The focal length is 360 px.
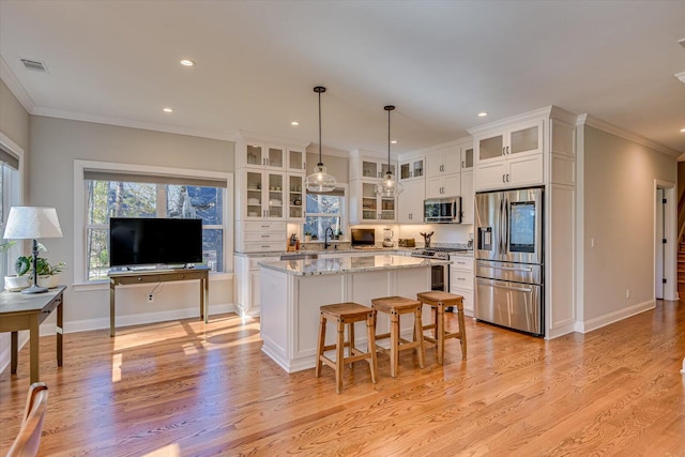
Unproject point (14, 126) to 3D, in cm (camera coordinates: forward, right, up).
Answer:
(362, -326, 101)

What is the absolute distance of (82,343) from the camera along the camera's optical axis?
12.9ft

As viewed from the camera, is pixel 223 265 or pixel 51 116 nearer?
pixel 51 116

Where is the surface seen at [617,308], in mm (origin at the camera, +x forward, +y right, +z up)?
(4941, 3722, -1088)

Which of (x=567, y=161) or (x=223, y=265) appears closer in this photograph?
(x=567, y=161)

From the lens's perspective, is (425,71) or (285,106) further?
(285,106)

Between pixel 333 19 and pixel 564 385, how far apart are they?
326 cm

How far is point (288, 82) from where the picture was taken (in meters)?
3.40

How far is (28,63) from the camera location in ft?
10.0

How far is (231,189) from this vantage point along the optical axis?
5.38 m

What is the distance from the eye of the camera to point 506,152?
4.52 metres

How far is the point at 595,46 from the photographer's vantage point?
2.69m

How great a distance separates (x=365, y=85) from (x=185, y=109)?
2171 millimetres

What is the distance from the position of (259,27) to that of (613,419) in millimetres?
3551

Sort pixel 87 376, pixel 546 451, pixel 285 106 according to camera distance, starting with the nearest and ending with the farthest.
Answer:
pixel 546 451, pixel 87 376, pixel 285 106

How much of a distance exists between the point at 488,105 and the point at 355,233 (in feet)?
11.1

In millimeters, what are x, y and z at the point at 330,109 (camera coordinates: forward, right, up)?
(4168, -141, 1358)

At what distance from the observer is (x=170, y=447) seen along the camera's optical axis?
82.7 inches

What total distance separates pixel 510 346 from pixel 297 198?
3.55 metres

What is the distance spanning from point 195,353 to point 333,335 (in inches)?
55.9

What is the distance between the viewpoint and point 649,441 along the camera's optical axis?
2188 millimetres

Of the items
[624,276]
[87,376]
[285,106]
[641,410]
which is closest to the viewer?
[641,410]

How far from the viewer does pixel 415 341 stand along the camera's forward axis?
11.0 feet
